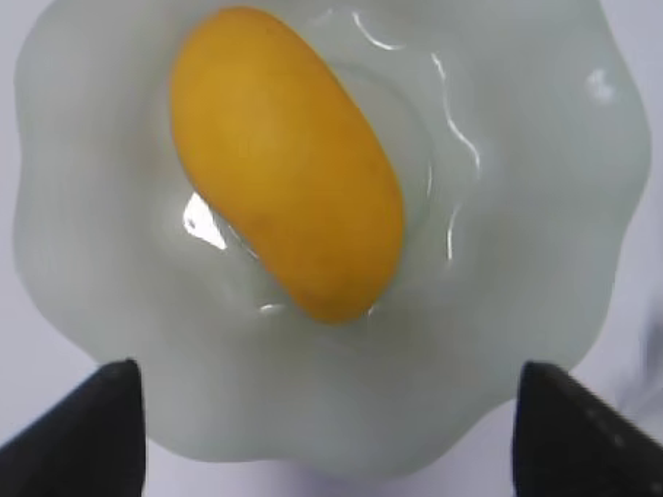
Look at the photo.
The spot at pixel x=88, y=8 appears at a camera distance of 226 millimetres.
In camera coordinates, the spot at pixel x=274, y=82 has a depth of 236 millimetres.
The image puts the spot at pixel x=580, y=149 at a depth of 254 millimetres.
The spot at pixel x=539, y=94 is at a depth of 262 millimetres.
Straight-line distance, the spot at pixel x=45, y=200 to the spot at pixel x=274, y=82: 84 millimetres.
The distance between the lens and the spot at pixel x=322, y=48 is 284 millimetres.
The spot at pixel x=370, y=416 has a depth from the camera of 266 millimetres.
Seen from the camera, the spot at pixel x=45, y=200 lies at a depth of 232 millimetres.
